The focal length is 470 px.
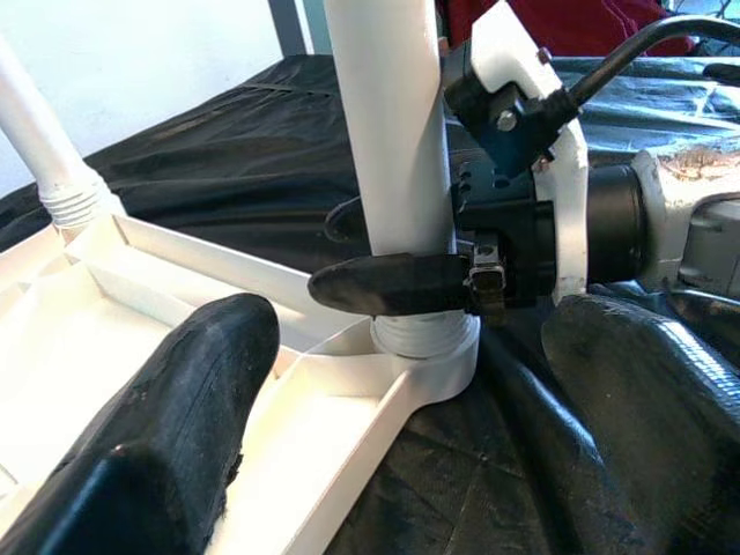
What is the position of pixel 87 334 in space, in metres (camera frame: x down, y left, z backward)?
(0.044, 0.212, -0.337)

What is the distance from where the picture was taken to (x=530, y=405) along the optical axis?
0.775 feet

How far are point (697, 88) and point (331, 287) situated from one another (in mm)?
553

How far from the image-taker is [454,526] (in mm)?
204

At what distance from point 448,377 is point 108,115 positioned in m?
0.693

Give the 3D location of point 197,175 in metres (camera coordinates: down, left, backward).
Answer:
(-0.117, 0.208, -0.539)

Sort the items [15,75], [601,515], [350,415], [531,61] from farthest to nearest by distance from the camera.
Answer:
[15,75], [350,415], [601,515], [531,61]

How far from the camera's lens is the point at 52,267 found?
14.37 inches

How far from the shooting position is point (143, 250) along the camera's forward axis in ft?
1.402

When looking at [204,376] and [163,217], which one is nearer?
[204,376]

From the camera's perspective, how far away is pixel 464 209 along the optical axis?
19.1 centimetres

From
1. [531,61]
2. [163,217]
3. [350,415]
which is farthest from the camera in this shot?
[163,217]

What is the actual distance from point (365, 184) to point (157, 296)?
0.665ft

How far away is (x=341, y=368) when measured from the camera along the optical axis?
0.826ft

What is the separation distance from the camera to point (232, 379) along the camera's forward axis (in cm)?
7.6

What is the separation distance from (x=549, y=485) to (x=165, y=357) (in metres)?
0.194

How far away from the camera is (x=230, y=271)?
1.165 ft

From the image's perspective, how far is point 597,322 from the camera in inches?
3.28

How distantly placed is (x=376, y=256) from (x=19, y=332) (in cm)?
27.5

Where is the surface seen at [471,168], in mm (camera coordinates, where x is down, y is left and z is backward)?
(-48, -43, -208)

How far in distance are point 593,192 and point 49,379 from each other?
346 mm

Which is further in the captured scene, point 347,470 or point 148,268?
point 148,268

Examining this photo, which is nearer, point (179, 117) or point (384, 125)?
point (384, 125)
